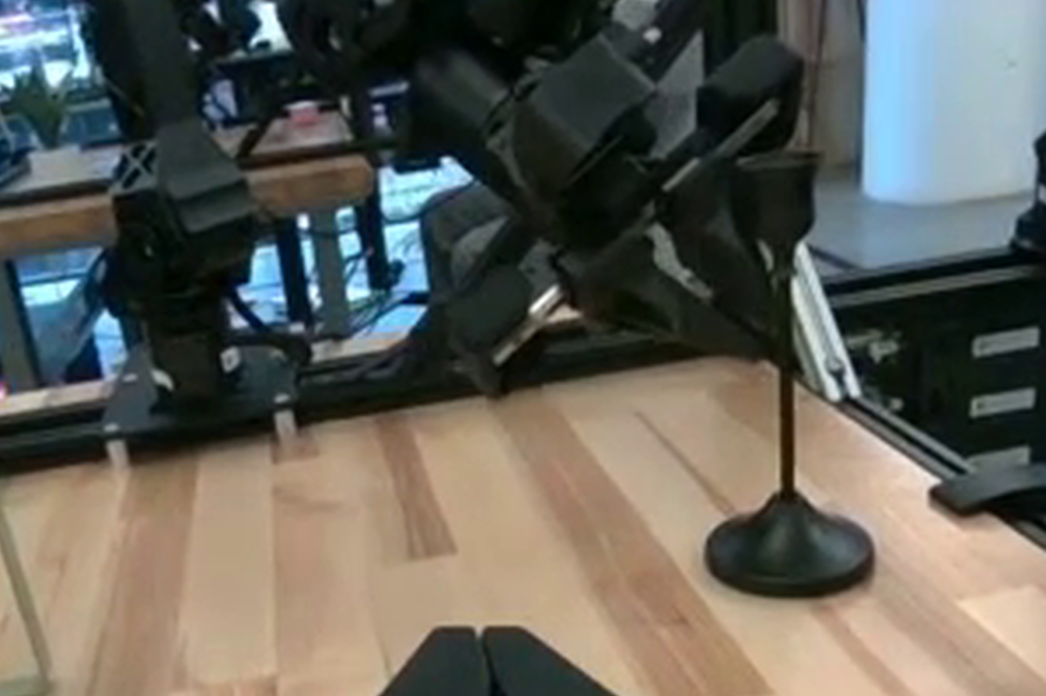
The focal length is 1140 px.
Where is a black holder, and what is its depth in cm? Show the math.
Position in the image: (788, 550)
Edges: (788, 152), (788, 596)
Span in the image = 596 - 152 = 444 px
Physical span: about 18.0 cm
Distance = focal length * physical span / span in the image = 1140 * 18.0 / 444 = 46.2 cm
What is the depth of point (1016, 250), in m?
0.794
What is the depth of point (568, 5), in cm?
46.7
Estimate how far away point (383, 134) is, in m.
0.546
